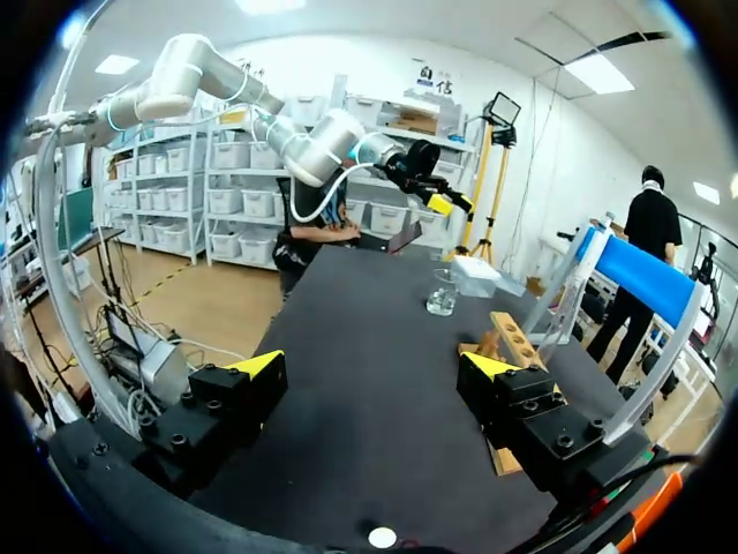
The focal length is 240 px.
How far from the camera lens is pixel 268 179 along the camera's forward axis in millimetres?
2183

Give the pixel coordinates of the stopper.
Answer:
(381, 537)

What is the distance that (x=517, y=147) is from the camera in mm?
2047

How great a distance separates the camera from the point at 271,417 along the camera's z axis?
0.223 m

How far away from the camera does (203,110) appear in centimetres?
154.5

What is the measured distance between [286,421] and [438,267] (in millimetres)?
646

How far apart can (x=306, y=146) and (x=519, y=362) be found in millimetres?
545

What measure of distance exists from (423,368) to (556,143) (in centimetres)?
312.5

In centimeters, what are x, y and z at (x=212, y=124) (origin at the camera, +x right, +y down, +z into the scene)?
(-147.9, -133.7, 157.3)

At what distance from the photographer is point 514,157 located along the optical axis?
2095mm

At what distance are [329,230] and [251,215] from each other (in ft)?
3.365

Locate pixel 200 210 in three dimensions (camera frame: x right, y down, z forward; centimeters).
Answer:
(-178.6, -60.7, 199.0)

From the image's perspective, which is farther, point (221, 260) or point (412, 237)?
point (221, 260)

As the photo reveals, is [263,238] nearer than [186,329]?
No

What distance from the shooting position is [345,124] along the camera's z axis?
0.453m

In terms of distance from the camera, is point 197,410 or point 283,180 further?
point 283,180

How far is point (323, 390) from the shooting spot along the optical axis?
280 millimetres

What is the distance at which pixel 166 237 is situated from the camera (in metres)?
1.920
